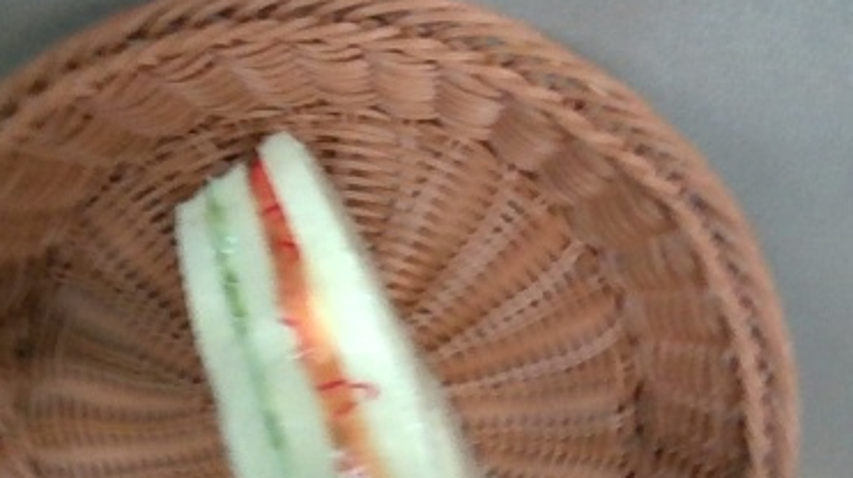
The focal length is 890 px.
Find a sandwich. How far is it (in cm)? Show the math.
Position in the image: (329, 421)
Edges: (228, 450), (438, 390)
Apparent span = sqrt((438 - 228)^2 + (450 - 390)^2) = 218 px
Actual span ≈ 5.8 cm
Depth = focal length * actual span / apparent span = 890 * 5.8 / 218 = 23.7 cm
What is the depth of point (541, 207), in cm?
29.5
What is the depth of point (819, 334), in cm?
31.7
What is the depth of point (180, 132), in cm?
28.6
